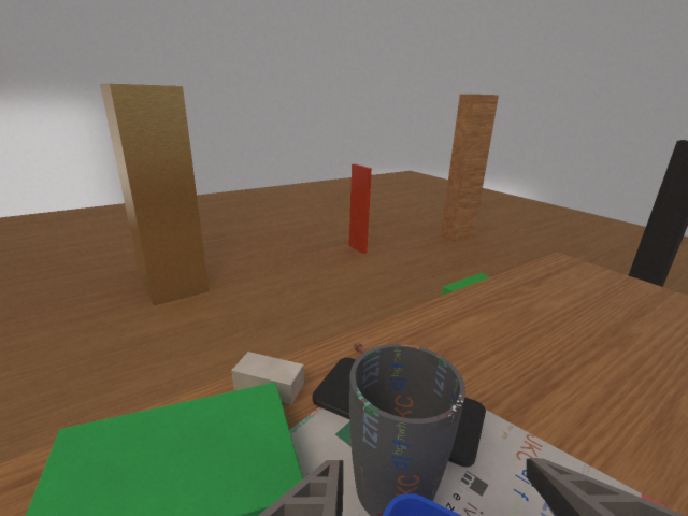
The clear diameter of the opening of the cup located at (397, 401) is 7 centimetres.
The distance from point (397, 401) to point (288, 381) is 11 centimetres.
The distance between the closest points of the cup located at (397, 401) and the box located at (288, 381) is 9 centimetres.
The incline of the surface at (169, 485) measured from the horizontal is 0°.
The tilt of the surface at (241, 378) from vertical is 1°.
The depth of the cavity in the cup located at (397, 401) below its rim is 10 centimetres.
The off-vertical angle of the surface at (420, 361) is 1°.
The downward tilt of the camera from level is 23°.
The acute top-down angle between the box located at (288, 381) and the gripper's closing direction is 17°.
